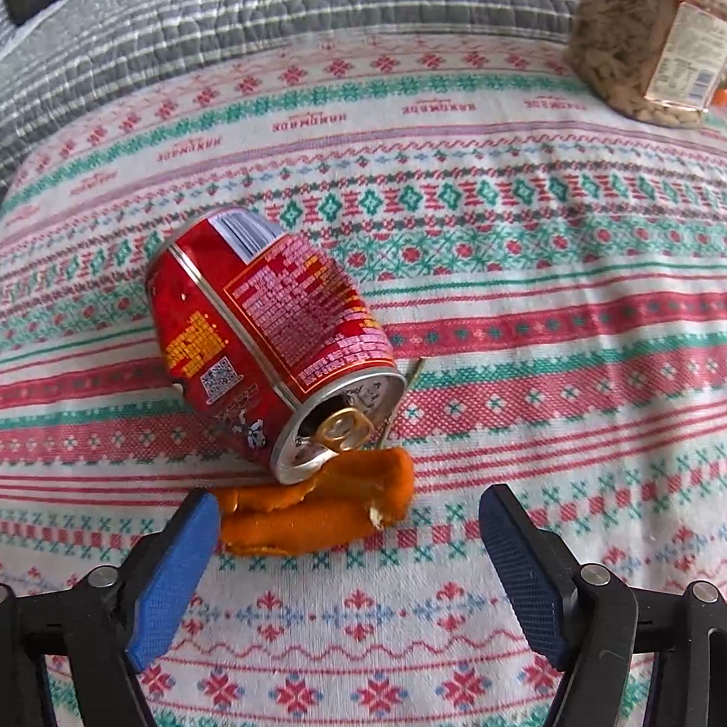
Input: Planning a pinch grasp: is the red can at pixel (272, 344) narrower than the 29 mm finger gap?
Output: Nope.
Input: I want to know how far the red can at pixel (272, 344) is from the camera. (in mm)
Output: 115
